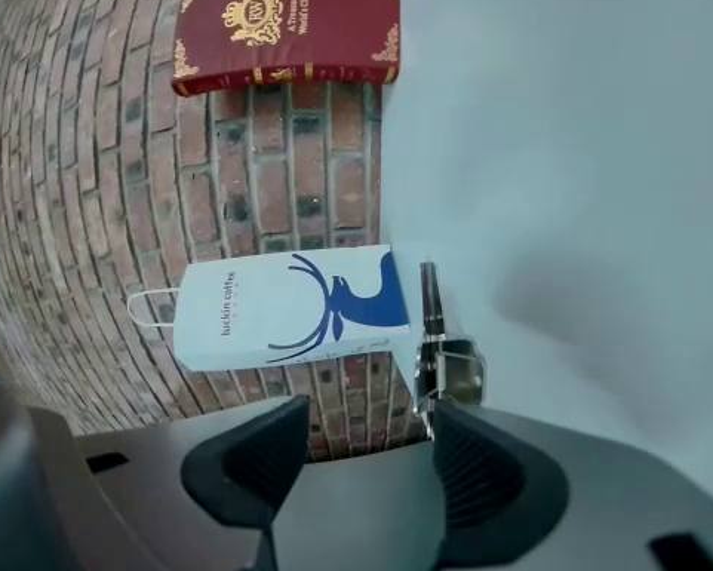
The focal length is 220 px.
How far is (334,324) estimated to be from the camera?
0.780 ft

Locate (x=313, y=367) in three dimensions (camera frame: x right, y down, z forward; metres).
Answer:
(-0.089, 0.167, 0.438)

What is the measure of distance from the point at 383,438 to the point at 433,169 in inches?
27.05

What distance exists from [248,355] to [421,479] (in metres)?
0.507

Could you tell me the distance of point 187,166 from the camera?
27.2 centimetres

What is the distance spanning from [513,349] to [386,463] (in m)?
0.546

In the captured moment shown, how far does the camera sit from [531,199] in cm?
9.2

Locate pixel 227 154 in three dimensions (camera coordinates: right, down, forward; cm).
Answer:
(-18.9, -19.2, 28.0)

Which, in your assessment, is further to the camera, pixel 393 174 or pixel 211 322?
pixel 393 174

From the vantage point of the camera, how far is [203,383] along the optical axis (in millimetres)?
410

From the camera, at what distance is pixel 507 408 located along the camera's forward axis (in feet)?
0.362

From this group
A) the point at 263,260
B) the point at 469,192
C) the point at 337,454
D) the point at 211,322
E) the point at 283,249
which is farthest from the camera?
the point at 337,454

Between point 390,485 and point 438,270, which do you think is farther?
point 390,485

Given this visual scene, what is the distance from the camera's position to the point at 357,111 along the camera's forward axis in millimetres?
288

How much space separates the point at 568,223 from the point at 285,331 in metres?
0.242

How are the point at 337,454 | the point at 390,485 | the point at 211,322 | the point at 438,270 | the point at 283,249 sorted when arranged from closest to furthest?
the point at 438,270
the point at 211,322
the point at 283,249
the point at 390,485
the point at 337,454

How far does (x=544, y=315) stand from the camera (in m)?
0.089

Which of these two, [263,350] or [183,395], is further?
[183,395]

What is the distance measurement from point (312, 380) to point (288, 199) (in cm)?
35.7

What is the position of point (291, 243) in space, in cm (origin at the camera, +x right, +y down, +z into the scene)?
(-10.3, -6.6, 34.5)

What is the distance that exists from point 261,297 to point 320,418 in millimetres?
412

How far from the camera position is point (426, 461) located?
1.503ft

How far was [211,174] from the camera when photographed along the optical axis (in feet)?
0.934
